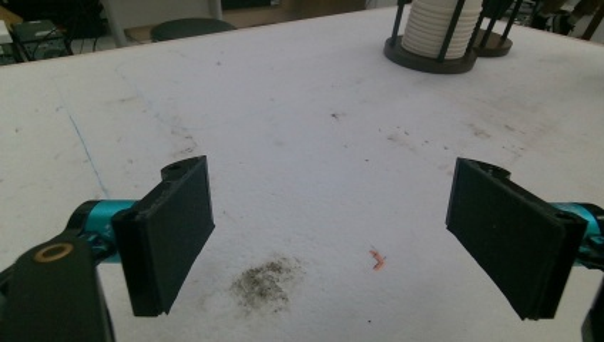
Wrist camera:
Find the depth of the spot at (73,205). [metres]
0.165 meters
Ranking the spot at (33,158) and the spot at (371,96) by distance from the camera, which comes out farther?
the spot at (371,96)
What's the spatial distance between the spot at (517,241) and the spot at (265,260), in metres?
0.103 meters
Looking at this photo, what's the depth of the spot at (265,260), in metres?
0.146 meters
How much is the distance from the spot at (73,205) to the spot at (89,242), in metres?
0.127 meters
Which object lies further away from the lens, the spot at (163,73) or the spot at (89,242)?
the spot at (163,73)
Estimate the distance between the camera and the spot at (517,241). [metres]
0.074 meters
